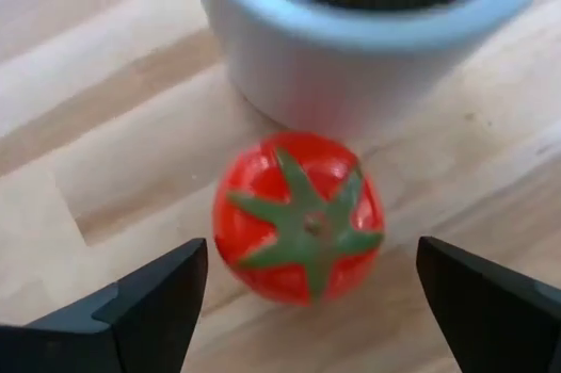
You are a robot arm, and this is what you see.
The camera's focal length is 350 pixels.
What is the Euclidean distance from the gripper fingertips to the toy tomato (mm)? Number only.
21
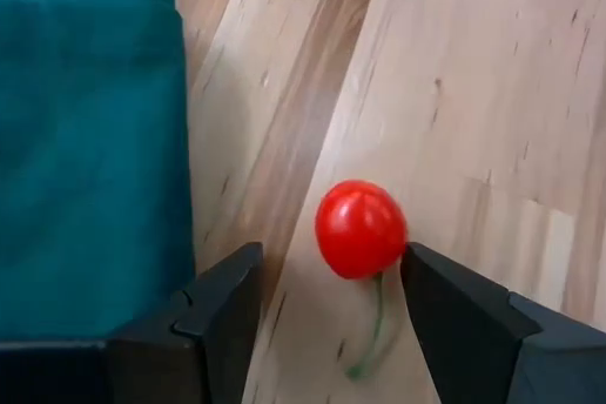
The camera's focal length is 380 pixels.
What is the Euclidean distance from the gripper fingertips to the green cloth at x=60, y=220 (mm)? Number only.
74
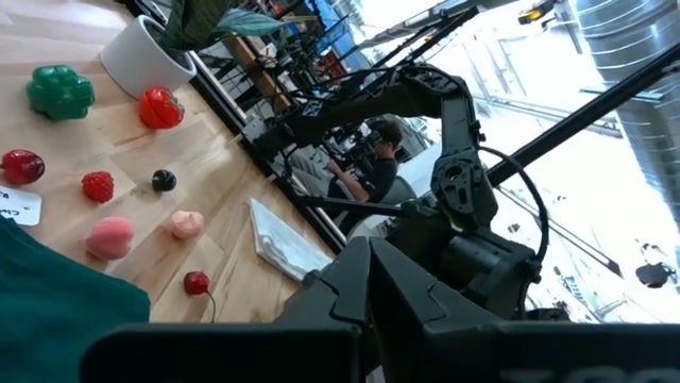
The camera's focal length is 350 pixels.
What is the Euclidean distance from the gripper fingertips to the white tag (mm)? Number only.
268
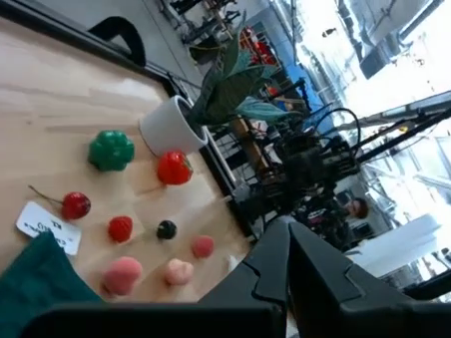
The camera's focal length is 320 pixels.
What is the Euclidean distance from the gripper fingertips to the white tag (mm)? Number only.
243
